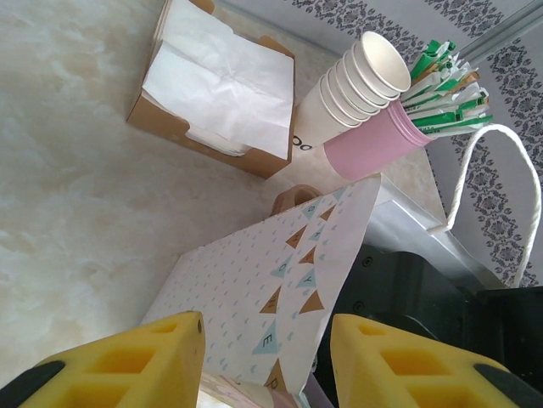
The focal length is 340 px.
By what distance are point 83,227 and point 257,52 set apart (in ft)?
1.157

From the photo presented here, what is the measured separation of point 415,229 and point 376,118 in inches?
13.51

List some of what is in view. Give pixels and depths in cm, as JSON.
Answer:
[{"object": "cup", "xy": [374, 145], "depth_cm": 52.5}, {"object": "gift bag", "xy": [271, 289], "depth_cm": 16.1}]

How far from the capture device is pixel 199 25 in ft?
1.489

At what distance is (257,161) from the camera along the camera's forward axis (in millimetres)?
449

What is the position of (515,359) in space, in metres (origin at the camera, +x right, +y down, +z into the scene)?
(0.130, 0.080, 0.172)

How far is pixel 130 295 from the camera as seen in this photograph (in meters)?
0.338

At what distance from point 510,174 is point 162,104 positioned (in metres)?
0.747

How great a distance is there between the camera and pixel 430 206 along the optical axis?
743 millimetres

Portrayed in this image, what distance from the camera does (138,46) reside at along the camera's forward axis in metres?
0.443

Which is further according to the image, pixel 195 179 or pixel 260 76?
pixel 260 76

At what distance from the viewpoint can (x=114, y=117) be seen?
0.391 meters

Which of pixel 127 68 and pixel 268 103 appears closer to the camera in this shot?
pixel 127 68

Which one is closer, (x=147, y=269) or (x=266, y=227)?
(x=266, y=227)

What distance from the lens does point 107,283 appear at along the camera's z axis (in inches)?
12.97

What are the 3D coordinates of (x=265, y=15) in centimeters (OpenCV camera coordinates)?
(0.0, -36.8, 63.9)

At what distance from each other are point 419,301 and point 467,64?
1.484 feet

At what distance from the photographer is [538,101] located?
697 mm
